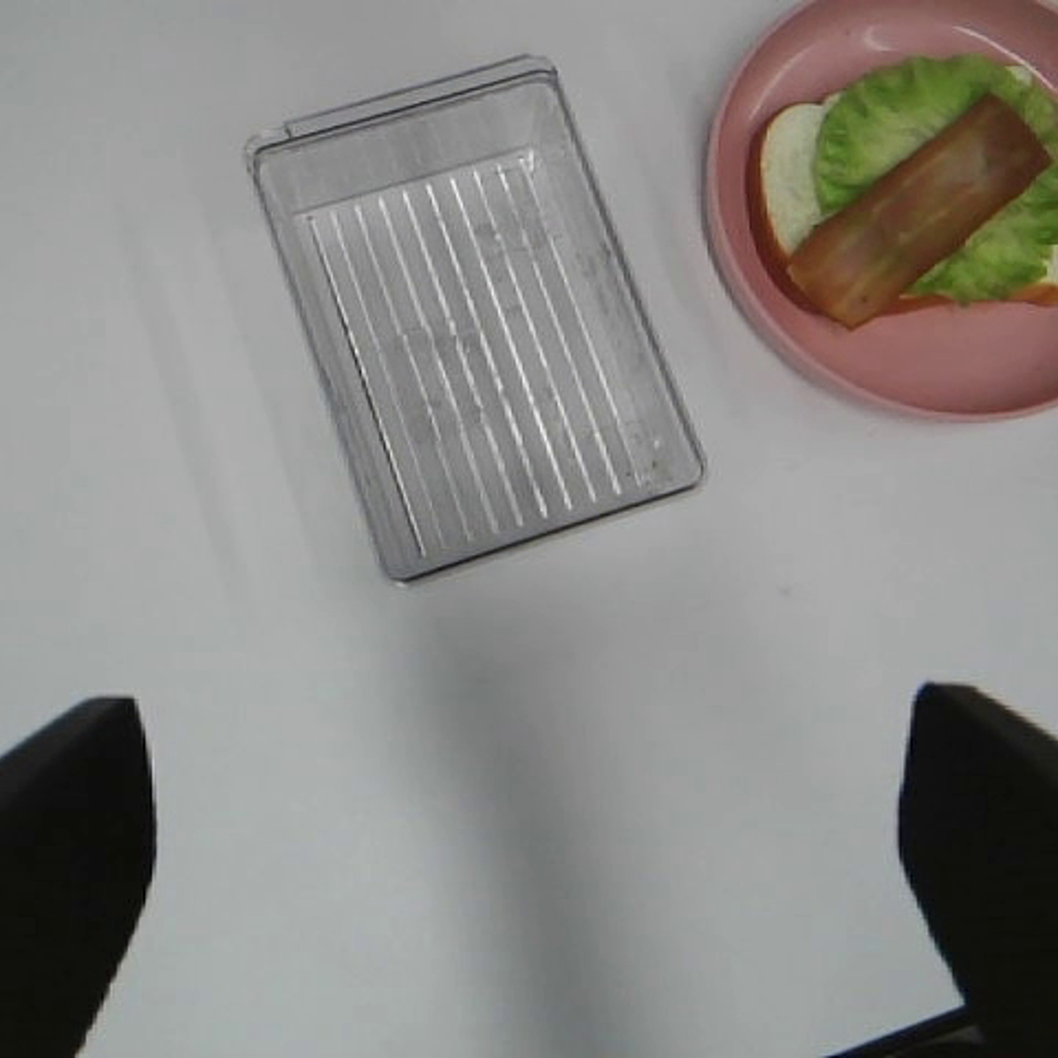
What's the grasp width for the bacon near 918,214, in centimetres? 4.3 cm, roughly.
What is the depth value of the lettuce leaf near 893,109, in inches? About 19.0 in from the camera.
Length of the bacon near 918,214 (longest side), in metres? 0.123 m or so.
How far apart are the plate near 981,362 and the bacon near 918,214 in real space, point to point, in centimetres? The distance is about 7.2 cm.
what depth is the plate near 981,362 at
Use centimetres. Looks like 48.4 cm.
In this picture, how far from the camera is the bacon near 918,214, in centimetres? The depth is 46.7 cm.
